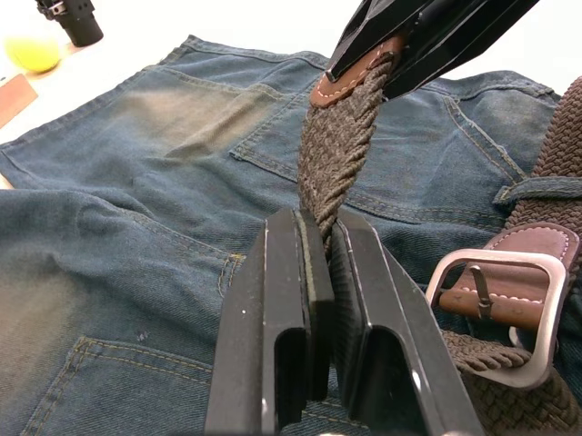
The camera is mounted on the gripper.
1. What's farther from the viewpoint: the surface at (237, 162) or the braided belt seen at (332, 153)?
the surface at (237, 162)
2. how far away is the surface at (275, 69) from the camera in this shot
39.6 cm
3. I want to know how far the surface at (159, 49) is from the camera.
51.5 cm
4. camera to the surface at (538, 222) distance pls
16.3 cm
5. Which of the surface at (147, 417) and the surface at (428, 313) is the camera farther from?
the surface at (147, 417)
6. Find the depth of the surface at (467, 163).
23.9 cm
